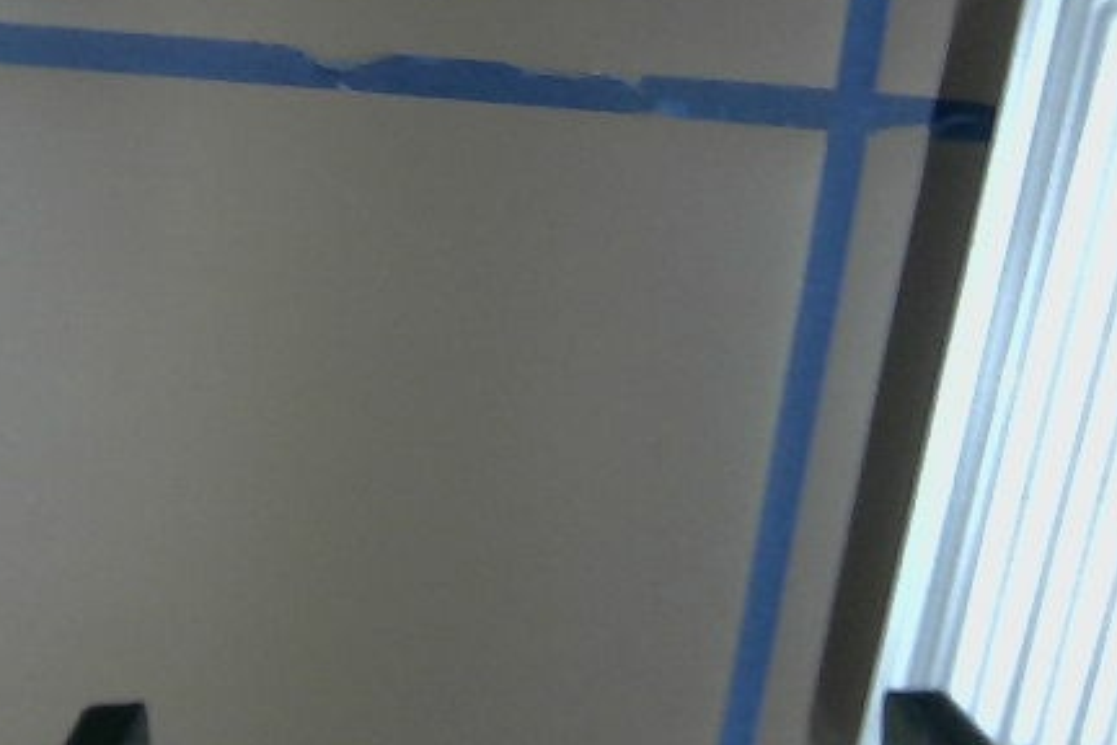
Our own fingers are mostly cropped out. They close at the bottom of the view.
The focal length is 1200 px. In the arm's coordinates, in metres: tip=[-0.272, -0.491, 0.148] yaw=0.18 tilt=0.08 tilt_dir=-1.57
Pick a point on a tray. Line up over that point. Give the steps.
Tray: pixel (1089, 446)
Spot straight below the gripper: (474, 400)
Error right in the image ≈ 0.159 m
Error up in the image ≈ -0.015 m
Image right, in the arm's axes = (cos(yaw), sin(yaw)) = (cos(0.18), sin(0.18)) = (0.984, 0.179)
Image up, in the arm's axes = (-sin(yaw), cos(yaw)) = (-0.179, 0.984)
Move = error right · image right + error up · image up = 0.159 · (0.984, 0.179) + (-0.015) · (-0.179, 0.984) = (0.159, 0.014) m
New position = tip + move = (-0.272, -0.491) + (0.159, 0.014) = (-0.113, -0.477) m
Length of the move = √(0.159² + 0.014²) = 0.160 m
Lined up already (within 0.02 m)? 0.160 ≥ 0.02, so no
